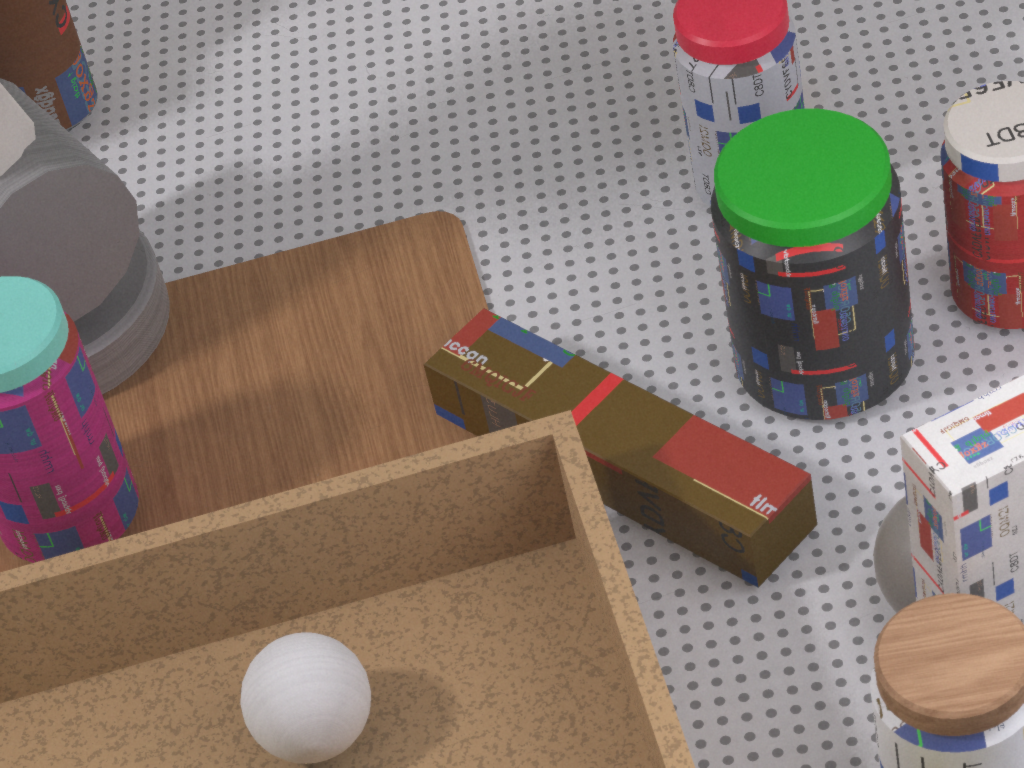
Question: Checking: how far is the ball at pixel (305, 698) from the box at pixel (631, 446) in m? Leave out the unit.
Answer: 0.20

Question: Can you measure the spot at (395, 598) to the jar at pixel (813, 263) in m? Leave out the unit.
Answer: 0.24

Question: Length of the straight line joining the spot at (75, 582) and the spot at (574, 389) in m? Leave out the unit.
Answer: 0.25

Question: Is the separation between the spot at (395, 598) and the camera under 0.79m?
Answer: No

Question: Estimate how far from the lens the ball at pixel (305, 698) is. Give it in m. Leave out the unit.
Answer: 1.26

Question: Distance of the spot at (66, 534) relative to the spot at (53, 485) in m? Leave out the unit.
Answer: 0.03

